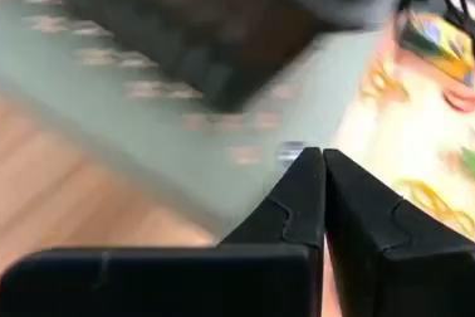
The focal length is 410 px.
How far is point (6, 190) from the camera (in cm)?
21.7
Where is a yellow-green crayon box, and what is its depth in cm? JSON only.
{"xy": [431, 38], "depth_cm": 50.4}
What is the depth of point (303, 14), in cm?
7.4
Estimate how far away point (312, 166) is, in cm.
9.2
